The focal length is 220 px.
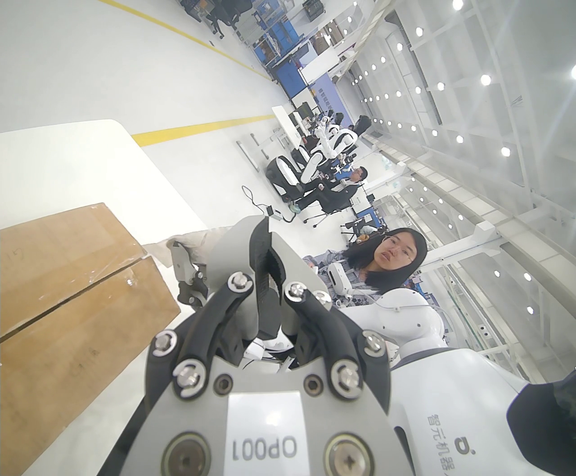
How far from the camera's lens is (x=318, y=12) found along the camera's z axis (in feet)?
18.196

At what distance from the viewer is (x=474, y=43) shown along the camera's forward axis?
3.570m

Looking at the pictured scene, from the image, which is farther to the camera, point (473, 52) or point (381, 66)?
point (381, 66)

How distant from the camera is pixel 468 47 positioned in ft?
12.335

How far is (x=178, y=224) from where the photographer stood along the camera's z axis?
69.8cm

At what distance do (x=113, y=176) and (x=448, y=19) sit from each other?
6519 millimetres

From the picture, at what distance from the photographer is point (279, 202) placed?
3186 millimetres

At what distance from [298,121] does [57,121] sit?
4.095 meters

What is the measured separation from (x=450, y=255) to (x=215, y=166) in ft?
18.123

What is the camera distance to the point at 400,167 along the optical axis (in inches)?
247.19

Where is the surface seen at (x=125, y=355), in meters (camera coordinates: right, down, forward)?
(-0.210, 0.171, 0.292)

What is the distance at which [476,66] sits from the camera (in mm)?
3852

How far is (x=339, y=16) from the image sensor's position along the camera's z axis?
577.0 centimetres

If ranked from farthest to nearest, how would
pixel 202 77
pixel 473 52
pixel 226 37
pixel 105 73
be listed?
pixel 226 37, pixel 473 52, pixel 202 77, pixel 105 73

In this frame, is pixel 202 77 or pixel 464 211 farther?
pixel 464 211

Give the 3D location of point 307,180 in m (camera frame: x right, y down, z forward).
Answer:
(0.500, -0.796, 3.214)

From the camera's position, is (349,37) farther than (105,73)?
Yes

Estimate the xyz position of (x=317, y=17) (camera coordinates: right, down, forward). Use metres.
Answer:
(1.211, -6.011, 5.603)

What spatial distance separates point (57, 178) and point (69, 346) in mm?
413

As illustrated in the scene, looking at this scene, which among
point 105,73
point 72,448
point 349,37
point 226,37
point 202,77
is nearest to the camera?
point 72,448

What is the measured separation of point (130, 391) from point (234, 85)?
4429mm

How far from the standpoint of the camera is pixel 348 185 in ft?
10.256

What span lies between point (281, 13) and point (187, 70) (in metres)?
4.775
